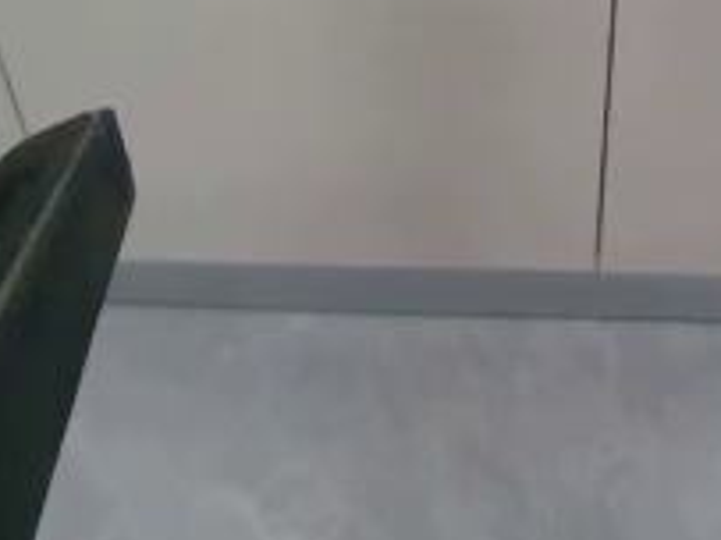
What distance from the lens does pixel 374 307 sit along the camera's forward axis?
105.0cm

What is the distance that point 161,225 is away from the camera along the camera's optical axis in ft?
2.996

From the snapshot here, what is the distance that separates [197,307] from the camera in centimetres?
108.2

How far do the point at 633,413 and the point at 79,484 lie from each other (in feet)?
1.478

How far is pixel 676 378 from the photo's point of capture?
0.966 metres

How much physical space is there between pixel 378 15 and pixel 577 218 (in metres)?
0.226

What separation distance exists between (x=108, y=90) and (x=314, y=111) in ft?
0.474

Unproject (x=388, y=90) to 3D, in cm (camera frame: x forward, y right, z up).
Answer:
(78.4, 2.0, 12.3)

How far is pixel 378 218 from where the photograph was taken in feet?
2.878

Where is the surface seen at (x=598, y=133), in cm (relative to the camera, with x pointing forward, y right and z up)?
(78.7, 16.5, 9.6)

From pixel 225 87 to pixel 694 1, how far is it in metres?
0.319

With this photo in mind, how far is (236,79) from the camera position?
79.3cm

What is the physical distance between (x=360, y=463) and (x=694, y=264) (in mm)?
309

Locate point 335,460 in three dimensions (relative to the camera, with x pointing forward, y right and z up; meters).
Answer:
(0.953, -0.018, -0.151)

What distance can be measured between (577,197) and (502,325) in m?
0.224

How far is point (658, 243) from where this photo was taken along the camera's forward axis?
86.1 cm

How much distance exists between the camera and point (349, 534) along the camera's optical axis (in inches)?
35.53

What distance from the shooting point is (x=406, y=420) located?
3.192ft
